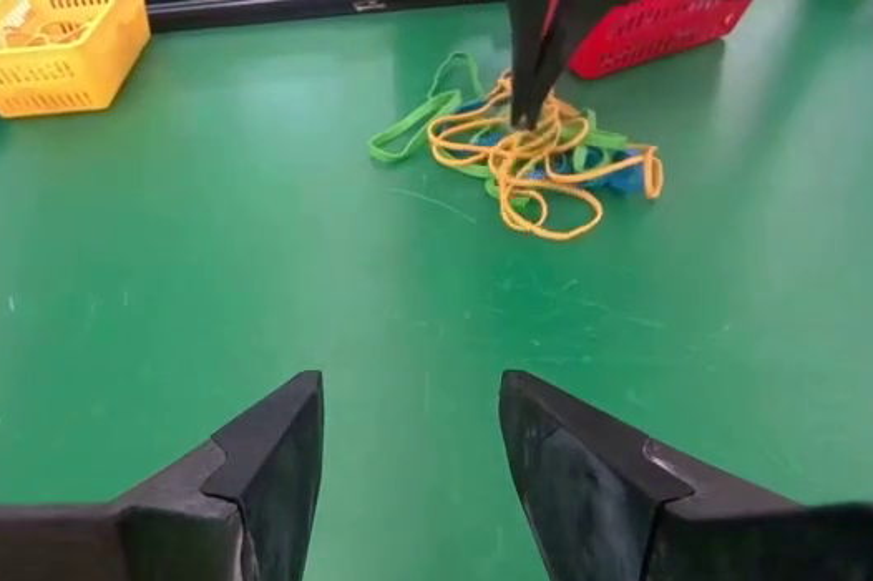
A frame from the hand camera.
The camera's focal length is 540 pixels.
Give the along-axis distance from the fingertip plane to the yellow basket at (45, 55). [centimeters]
Around 30.8 cm forward.

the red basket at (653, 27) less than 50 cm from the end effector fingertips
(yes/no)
Yes

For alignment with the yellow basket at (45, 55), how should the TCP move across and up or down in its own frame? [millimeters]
It's 231 mm left and 91 mm up in the gripper's frame.

